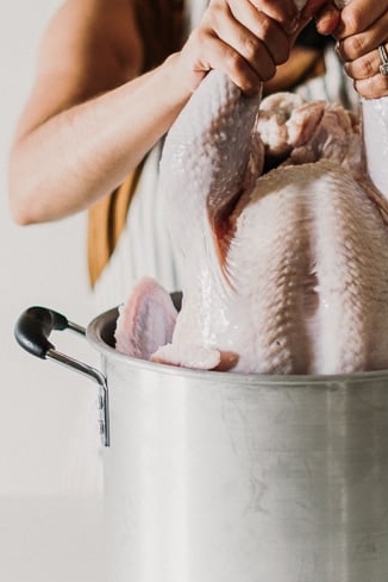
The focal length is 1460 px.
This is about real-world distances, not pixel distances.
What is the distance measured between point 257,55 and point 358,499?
274 millimetres

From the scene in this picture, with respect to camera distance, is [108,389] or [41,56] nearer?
[108,389]

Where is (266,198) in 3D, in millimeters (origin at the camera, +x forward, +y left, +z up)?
(955, -47, 61)

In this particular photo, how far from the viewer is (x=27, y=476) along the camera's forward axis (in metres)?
2.55

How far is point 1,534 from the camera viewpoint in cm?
119

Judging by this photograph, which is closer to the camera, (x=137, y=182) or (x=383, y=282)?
(x=383, y=282)

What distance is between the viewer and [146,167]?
6.24 ft

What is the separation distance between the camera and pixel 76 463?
1836 mm

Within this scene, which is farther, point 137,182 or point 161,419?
point 137,182

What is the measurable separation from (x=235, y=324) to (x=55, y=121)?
57 centimetres

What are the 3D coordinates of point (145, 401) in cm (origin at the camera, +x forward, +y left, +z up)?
(88, 3, -7)

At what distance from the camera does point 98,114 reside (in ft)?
4.35

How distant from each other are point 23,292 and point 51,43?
855 mm

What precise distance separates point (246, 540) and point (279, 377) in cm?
10

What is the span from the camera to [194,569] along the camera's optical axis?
0.88 m

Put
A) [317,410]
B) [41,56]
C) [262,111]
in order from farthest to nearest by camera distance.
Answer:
[41,56] → [262,111] → [317,410]

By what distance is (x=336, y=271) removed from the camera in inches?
36.1

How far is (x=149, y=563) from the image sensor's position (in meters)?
0.90

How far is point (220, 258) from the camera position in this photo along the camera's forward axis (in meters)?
0.94

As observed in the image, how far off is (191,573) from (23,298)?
1.62 m

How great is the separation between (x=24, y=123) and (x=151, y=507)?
0.76m

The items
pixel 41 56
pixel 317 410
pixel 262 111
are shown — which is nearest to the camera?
pixel 317 410

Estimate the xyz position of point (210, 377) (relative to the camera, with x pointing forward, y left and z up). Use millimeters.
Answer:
(841, -9, -50)
